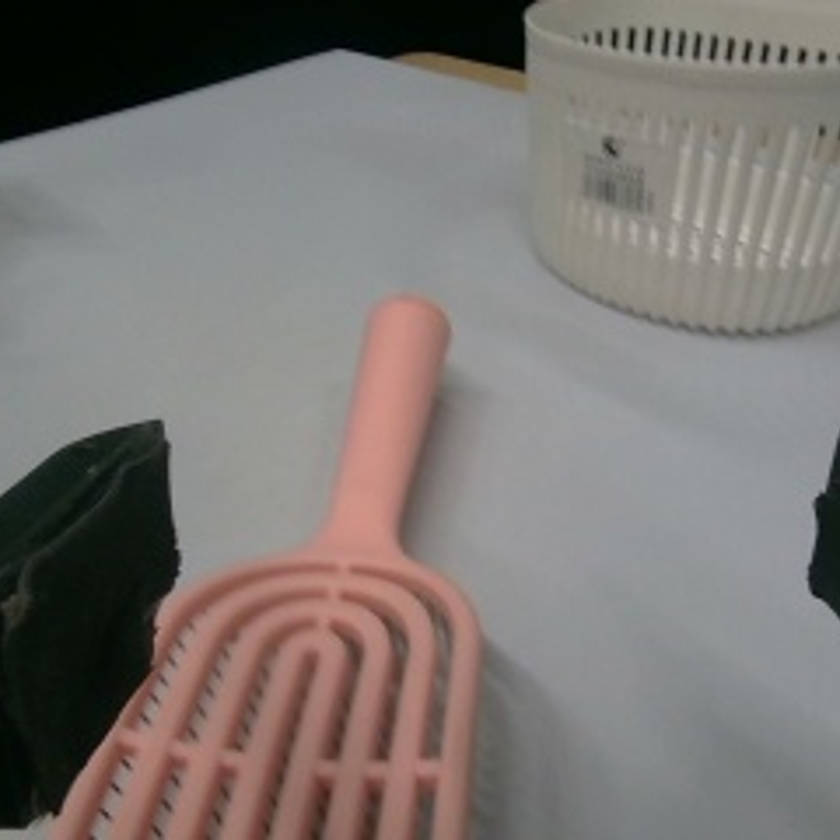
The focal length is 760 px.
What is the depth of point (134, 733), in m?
0.136
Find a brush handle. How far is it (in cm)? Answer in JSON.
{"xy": [407, 330], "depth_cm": 24.8}
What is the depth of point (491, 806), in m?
0.164
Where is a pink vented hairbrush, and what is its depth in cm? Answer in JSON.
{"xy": [288, 733], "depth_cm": 14.3}
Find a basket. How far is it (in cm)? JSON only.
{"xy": [740, 113], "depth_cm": 23.8}
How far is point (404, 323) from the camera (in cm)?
25.0
